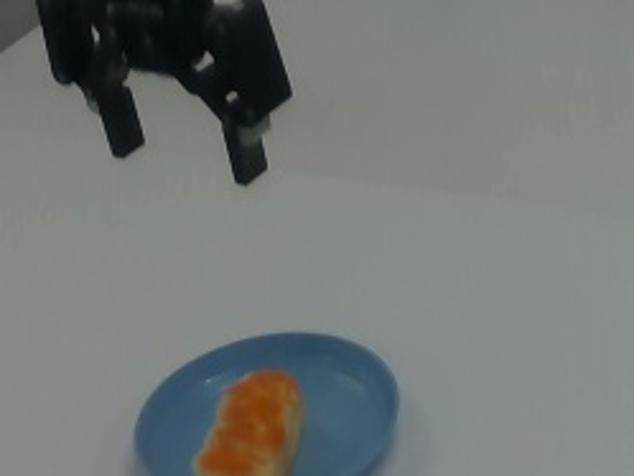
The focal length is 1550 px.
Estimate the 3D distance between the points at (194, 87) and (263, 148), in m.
0.052
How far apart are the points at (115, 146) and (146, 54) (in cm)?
7.9
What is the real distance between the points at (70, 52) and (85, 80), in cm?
1.7
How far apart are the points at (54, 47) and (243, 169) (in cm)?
13.1
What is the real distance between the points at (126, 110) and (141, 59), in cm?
6.2
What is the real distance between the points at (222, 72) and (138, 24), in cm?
5.1
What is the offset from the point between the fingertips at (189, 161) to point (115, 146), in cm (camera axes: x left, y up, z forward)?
4.4, 1.0, 1.3
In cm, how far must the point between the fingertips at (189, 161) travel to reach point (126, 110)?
5.0
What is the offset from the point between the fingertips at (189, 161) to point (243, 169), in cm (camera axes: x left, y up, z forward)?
-3.3, -0.7, -3.8
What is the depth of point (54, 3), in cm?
83.7
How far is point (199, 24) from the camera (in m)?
0.789
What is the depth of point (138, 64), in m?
0.827
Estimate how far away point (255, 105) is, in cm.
79.0
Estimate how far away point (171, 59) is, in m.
0.800
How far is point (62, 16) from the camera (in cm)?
84.1
